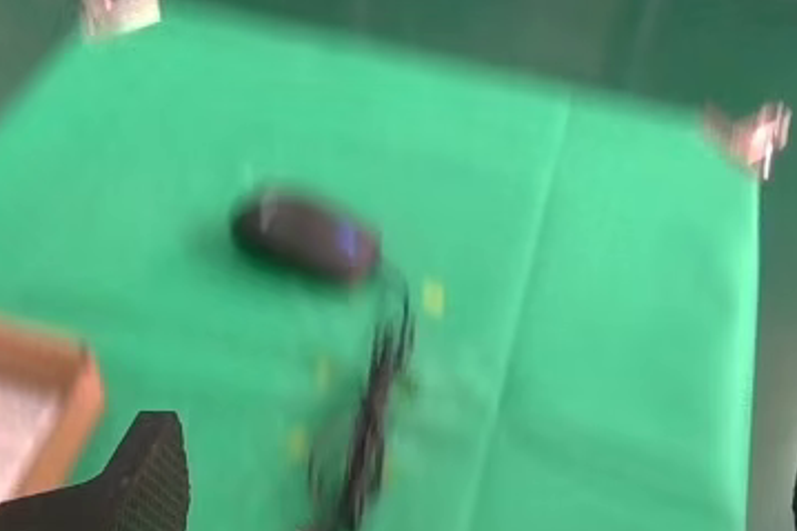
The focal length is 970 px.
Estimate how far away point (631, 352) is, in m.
0.62
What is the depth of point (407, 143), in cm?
72.2
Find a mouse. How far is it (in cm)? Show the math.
Position in the image: (289, 227)
Edges: (238, 209), (379, 256)
Apparent span = sqrt((379 - 238)^2 + (256 - 209)^2) = 149 px
Real span ≈ 9.6 cm
Depth = focal length * real span / apparent span = 970 * 9.6 / 149 = 62.5 cm
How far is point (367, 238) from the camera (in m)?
0.63
